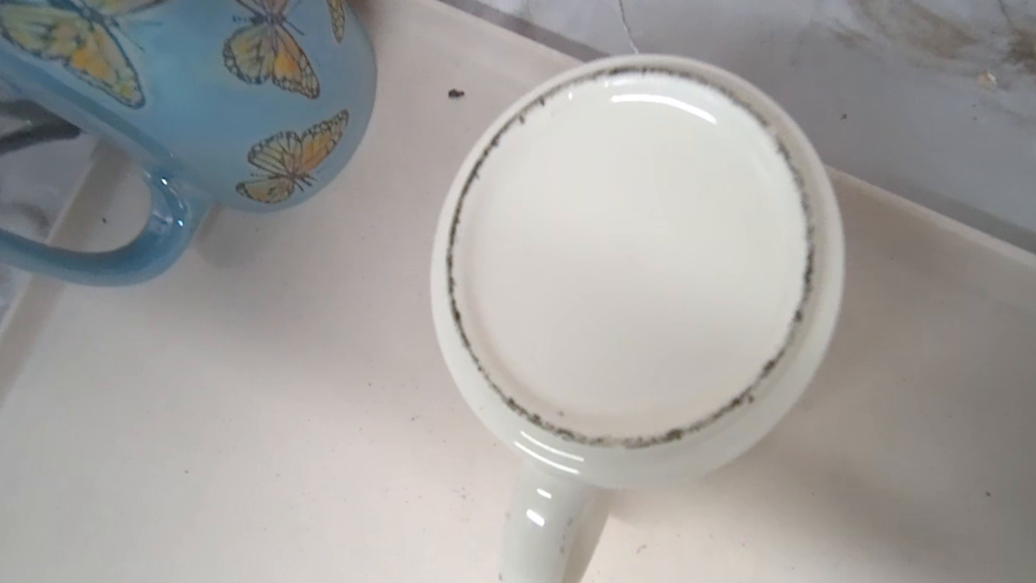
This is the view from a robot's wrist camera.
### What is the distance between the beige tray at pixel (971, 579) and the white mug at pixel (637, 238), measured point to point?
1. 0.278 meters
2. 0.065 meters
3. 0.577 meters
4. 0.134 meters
4

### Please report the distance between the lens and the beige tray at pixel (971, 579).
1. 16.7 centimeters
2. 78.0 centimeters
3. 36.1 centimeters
1

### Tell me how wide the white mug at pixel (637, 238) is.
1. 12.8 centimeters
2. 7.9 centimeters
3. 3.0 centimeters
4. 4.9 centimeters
2

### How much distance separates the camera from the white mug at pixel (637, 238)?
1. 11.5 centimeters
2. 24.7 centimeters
1

